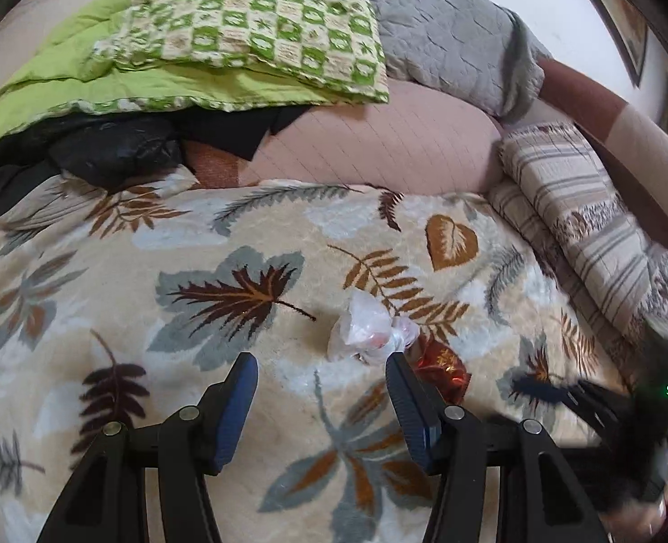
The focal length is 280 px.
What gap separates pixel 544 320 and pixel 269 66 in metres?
0.557

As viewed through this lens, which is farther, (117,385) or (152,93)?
(152,93)

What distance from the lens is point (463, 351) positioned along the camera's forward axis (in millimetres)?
276

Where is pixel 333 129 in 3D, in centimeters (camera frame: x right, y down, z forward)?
(0.1, -23.1, 41.2)

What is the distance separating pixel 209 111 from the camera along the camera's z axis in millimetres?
324

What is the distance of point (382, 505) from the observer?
153mm

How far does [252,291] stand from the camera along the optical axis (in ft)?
0.857

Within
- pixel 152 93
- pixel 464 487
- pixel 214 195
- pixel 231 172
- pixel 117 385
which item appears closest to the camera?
pixel 464 487

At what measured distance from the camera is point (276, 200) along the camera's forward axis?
1.250 ft

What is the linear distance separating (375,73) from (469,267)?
0.332 m

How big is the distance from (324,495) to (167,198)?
0.388 meters

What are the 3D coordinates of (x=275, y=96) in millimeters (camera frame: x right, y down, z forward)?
(-81, -253, 338)

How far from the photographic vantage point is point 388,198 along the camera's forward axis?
466mm

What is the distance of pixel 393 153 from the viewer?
0.469 metres

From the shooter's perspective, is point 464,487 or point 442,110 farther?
point 442,110

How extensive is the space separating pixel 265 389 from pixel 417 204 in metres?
0.414

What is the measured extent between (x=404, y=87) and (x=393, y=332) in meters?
0.499

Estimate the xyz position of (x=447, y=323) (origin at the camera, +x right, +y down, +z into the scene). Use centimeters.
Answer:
(13.0, 5.8, 29.6)

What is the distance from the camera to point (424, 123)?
471 mm

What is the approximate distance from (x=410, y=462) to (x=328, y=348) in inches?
4.84

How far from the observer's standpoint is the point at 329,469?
16.7 centimetres

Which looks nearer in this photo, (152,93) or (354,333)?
(354,333)

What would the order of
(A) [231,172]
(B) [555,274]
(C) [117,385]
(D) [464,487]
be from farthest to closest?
(B) [555,274] > (A) [231,172] > (C) [117,385] > (D) [464,487]
